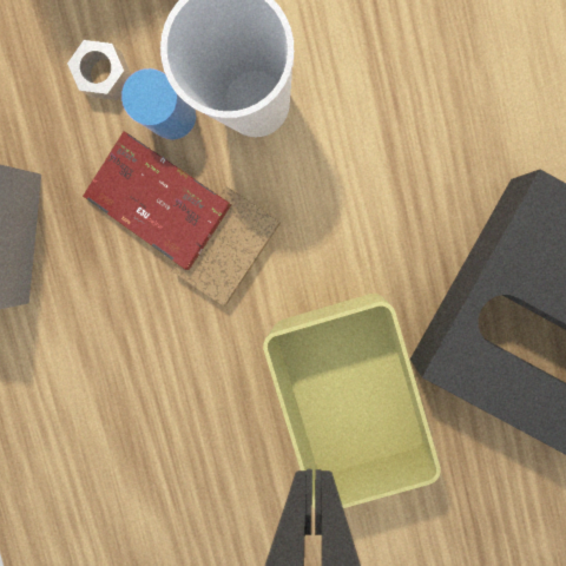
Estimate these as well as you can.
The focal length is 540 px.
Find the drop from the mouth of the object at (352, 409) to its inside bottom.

0.052m

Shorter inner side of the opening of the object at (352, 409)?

0.078m

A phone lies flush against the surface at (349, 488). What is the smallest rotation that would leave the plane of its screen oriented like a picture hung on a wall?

0°

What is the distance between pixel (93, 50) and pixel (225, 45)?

0.097m

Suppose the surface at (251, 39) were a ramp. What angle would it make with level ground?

84°

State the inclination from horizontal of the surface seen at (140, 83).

0°

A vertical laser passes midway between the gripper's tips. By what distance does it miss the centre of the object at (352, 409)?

0.044m

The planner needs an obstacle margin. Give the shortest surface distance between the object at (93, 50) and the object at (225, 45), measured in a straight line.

0.060m

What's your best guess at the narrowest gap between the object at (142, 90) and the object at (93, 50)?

0.019m

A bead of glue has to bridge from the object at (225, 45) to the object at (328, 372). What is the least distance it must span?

0.119m

